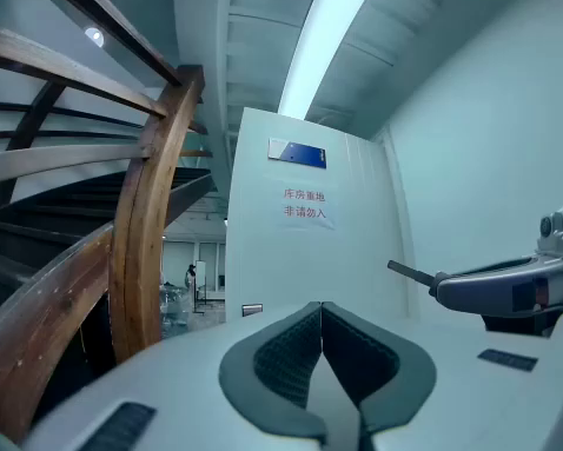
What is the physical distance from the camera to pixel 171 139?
28.44 inches

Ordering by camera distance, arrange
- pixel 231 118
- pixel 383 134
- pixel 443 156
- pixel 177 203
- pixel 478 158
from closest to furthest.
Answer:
1. pixel 478 158
2. pixel 443 156
3. pixel 383 134
4. pixel 177 203
5. pixel 231 118

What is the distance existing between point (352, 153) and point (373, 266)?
623 millimetres

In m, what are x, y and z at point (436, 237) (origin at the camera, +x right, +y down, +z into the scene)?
(0.705, 0.063, 0.626)

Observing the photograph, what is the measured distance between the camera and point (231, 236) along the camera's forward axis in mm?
657

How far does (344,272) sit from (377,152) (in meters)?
0.772

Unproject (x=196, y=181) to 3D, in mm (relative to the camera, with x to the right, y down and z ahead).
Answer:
(-815, -400, 1635)

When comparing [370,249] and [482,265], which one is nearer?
[482,265]

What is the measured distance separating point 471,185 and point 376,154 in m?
0.590

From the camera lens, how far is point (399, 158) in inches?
33.07

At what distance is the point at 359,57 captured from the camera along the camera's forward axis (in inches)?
32.42

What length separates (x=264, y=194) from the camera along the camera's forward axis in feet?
2.354

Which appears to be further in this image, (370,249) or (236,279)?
(370,249)

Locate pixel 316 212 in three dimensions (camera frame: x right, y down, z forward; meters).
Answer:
(0.149, -0.056, 0.755)

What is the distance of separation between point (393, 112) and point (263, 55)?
96.4 cm

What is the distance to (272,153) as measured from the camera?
760 mm

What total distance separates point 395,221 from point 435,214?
24.0 cm

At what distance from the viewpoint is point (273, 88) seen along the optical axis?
1.215m

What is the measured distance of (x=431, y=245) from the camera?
65.1cm

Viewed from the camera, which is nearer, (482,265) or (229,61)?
(482,265)

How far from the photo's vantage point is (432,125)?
597mm

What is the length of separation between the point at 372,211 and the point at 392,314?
0.553 metres

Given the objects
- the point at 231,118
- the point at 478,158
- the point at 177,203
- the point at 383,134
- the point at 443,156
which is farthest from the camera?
the point at 231,118
